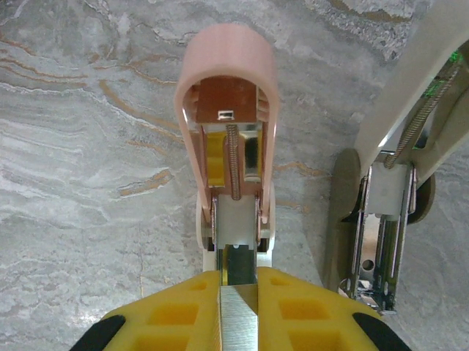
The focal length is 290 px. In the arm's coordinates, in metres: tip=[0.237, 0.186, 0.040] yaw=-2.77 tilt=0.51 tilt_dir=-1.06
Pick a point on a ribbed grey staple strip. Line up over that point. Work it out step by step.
Ribbed grey staple strip: at (238, 299)
Spot straight below the gripper: (238, 283)
Error right in the image ≈ 0.000 m
Error up in the image ≈ -0.005 m
Image right, in the arm's axes = (cos(yaw), sin(yaw)) = (cos(-2.77), sin(-2.77)) = (-0.932, -0.363)
Image up, in the arm's axes = (-sin(yaw), cos(yaw)) = (0.363, -0.932)
Move = error right × image right + error up × image up = 0.000 × (-0.932, -0.363) + (-0.005) × (0.363, -0.932) = (-0.002, 0.005) m
New position = tip + move = (0.237, 0.186) + (-0.002, 0.005) = (0.235, 0.191) m
Distance to move = √((-0.002)² + 0.005²) = 0.005 m
Lined up already (within 0.02 m)? 0.005 < 0.02, so yes
